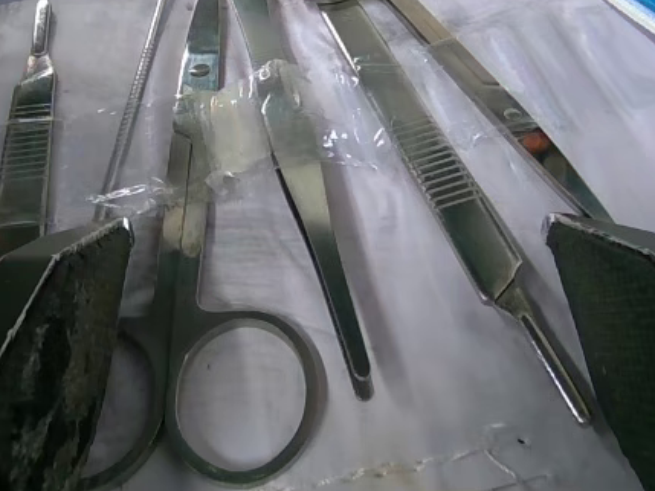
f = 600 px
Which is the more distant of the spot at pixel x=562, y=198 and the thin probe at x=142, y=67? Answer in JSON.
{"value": "thin probe at x=142, y=67"}
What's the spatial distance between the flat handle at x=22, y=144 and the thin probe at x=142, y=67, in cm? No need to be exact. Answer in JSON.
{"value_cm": 3}
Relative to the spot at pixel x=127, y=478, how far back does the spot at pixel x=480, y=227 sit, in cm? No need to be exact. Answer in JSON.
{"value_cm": 2}
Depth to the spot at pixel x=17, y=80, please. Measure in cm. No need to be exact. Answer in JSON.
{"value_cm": 13}
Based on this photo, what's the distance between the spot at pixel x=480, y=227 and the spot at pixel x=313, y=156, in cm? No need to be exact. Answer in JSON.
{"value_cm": 3}
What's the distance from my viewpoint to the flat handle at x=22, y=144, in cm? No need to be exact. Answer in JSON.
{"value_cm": 12}
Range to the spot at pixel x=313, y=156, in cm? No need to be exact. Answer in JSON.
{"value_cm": 11}
